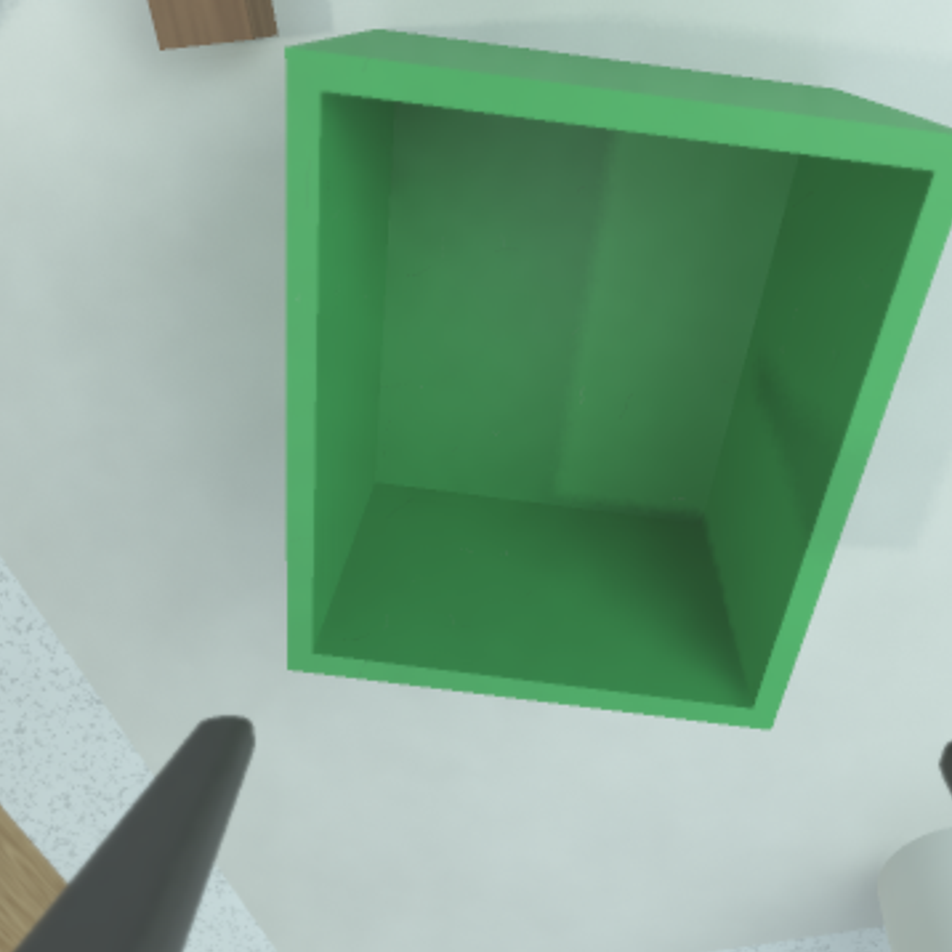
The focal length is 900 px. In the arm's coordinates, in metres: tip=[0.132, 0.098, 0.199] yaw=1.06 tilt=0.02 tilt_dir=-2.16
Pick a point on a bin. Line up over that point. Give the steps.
Bin: pixel (586, 362)
Spot straight below the gripper: (573, 346)
Error right in the picture: about 0.003 m
Error up in the picture: about -0.004 m
Picture right, in the arm's axes = (cos(yaw), sin(yaw)) = (cos(1.06), sin(1.06)) = (0.489, 0.872)
Picture up, in the arm's axes = (-sin(yaw), cos(yaw)) = (-0.872, 0.489)
Move = error right * picture right + error up * picture up = 0.003 * (0.489, 0.872) + (-0.004) * (-0.872, 0.489) = (0.005, 0.001) m
Goal = tip + move = (0.132, 0.098) + (0.005, 0.001) = (0.137, 0.099) m
Distance to move = sqrt(0.005^2 + 0.001^2) = 0.005 m
Lined up already (within 0.02 m)? 0.005 < 0.02, so yes
